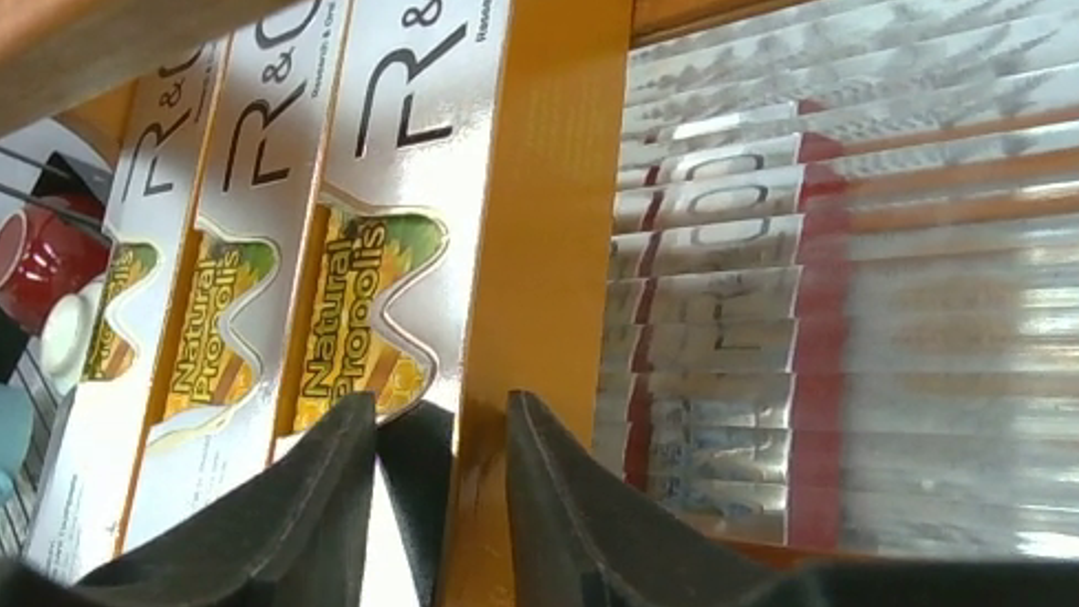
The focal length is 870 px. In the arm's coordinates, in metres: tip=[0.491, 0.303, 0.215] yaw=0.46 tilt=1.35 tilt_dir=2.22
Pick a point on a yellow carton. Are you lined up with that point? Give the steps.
Yellow carton: pixel (473, 146)
Going straight down, the gripper lands at: (438, 410)
Offset right in the image ≈ 0.015 m
Offset up in the image ≈ 0.043 m
Image right, in the arm's axes = (cos(yaw), sin(yaw)) = (cos(0.46), sin(0.46)) = (0.896, 0.444)
Image up, in the arm's axes = (-sin(yaw), cos(yaw)) = (-0.444, 0.896)
Move = offset right × image right + offset up × image up = 0.015 × (0.896, 0.444) + 0.043 × (-0.444, 0.896) = (-0.006, 0.045) m
Target = tip + move = (0.491, 0.303) + (-0.006, 0.045) = (0.485, 0.348) m
Distance to move = √((-0.006)² + 0.045²) = 0.045 m
Lined up (within 0.02 m)? 0.045 ≥ 0.02, so no
